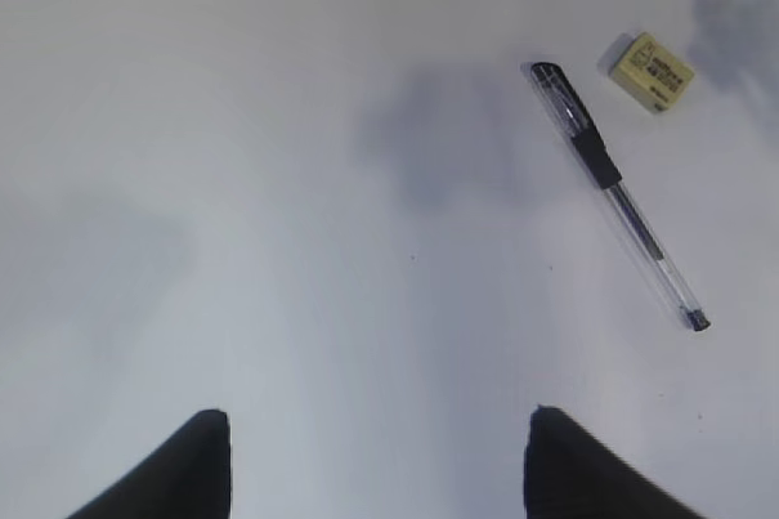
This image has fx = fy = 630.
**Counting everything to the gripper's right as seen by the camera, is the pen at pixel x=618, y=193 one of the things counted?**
yes

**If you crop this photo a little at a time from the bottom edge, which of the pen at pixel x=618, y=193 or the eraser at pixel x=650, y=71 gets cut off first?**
the pen

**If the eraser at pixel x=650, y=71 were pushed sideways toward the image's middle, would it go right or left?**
left

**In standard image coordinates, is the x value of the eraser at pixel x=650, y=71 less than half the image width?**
no

